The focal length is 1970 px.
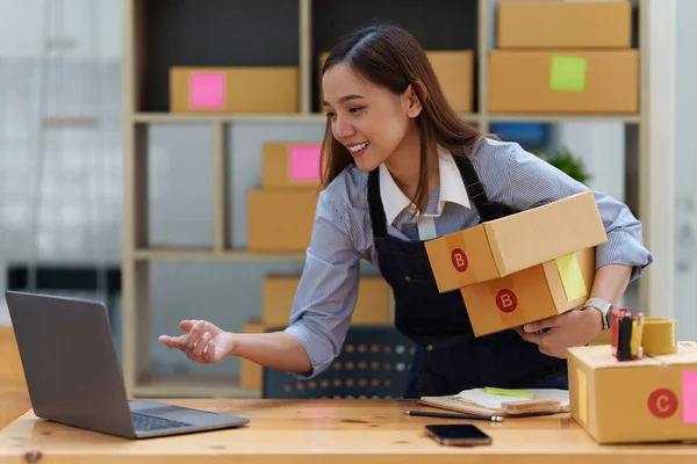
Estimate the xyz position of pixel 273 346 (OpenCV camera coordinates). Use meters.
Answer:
(-0.14, 0.21, 3.67)

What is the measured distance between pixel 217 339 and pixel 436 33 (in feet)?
10.8

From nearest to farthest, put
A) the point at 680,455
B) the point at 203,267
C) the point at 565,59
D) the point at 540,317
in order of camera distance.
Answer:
1. the point at 680,455
2. the point at 540,317
3. the point at 565,59
4. the point at 203,267

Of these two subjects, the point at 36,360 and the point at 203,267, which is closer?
the point at 36,360

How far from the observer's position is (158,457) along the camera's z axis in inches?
103

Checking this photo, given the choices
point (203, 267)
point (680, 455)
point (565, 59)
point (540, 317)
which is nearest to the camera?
point (680, 455)

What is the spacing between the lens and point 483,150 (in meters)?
3.83

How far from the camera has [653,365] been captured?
2.67 metres

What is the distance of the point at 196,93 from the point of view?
243 inches

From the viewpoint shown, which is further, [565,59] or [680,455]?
[565,59]

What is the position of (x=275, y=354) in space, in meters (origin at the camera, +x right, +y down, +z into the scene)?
(-0.14, 0.23, 3.67)

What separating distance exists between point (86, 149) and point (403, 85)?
143 inches

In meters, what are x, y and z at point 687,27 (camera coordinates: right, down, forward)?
(1.18, -0.72, 6.90)

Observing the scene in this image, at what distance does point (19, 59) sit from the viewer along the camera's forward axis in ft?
23.6

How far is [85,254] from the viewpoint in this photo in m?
7.26

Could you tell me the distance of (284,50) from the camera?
667cm

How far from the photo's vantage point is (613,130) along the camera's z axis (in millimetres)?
7040

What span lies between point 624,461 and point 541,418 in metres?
0.47

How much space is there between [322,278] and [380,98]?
0.41 m

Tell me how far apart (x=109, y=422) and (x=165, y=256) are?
3337 millimetres

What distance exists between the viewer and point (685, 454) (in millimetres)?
2593

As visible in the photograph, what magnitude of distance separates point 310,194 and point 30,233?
1569mm

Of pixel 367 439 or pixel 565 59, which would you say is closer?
pixel 367 439
